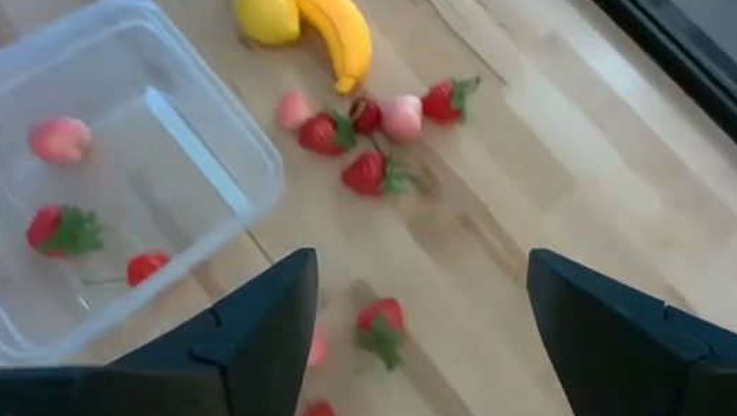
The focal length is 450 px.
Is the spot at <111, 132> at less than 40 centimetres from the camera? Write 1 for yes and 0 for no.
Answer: 1
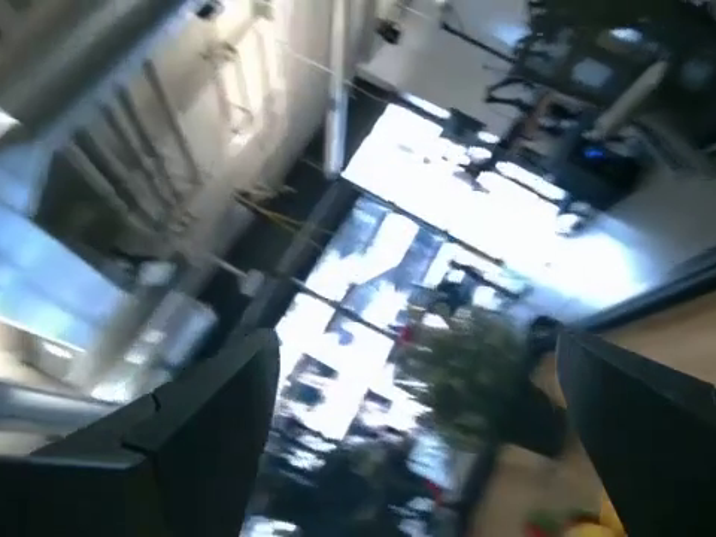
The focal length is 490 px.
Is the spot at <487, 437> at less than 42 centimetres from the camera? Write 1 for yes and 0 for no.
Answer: 0
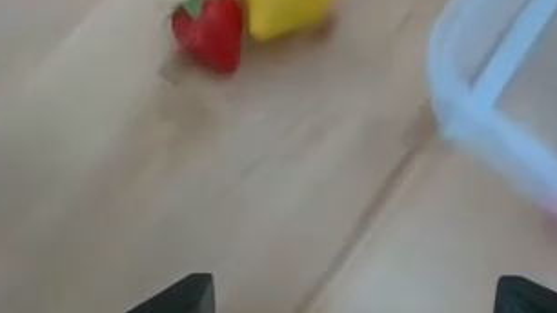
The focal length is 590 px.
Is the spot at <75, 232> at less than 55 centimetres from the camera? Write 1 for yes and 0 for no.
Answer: 1
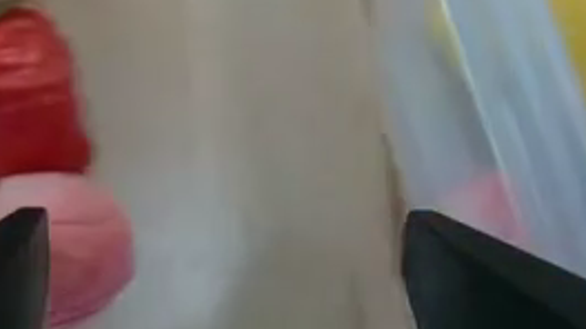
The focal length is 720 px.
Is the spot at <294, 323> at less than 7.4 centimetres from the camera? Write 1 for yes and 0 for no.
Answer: 0
